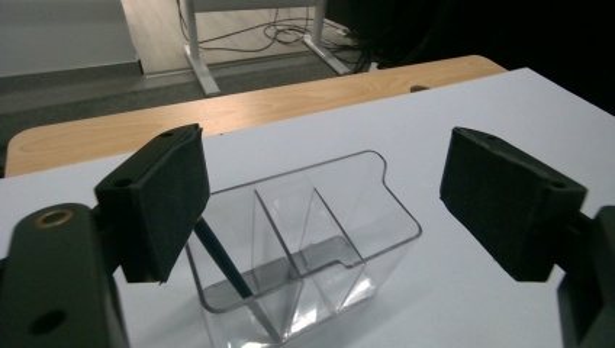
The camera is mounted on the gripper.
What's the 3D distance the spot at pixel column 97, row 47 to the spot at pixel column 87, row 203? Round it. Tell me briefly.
~1.50 metres
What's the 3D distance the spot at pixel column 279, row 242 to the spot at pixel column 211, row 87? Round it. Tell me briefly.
~1.50 metres
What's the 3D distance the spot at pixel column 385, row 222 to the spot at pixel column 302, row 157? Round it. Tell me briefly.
~0.15 metres
